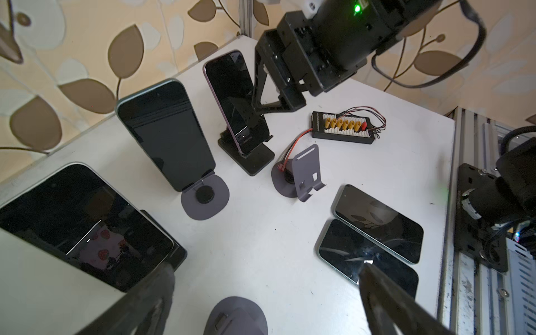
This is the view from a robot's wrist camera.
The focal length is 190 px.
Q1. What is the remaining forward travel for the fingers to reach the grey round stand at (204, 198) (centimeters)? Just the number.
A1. 21.6

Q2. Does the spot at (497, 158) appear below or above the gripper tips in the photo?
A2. above

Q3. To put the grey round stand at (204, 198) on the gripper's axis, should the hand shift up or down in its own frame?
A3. down

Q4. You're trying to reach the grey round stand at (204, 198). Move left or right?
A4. left

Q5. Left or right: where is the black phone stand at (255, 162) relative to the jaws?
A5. left

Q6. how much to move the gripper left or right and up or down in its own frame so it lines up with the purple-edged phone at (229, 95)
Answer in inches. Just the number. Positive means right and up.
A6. -2.2, 1.9

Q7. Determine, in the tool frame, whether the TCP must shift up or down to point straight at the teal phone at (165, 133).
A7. up

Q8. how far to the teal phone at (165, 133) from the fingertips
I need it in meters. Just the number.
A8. 0.197

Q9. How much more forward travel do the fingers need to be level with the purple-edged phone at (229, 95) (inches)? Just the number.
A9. 9.7

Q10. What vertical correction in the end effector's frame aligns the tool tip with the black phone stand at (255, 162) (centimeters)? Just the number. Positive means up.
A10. -7.6

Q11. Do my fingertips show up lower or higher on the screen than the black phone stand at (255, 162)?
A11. lower

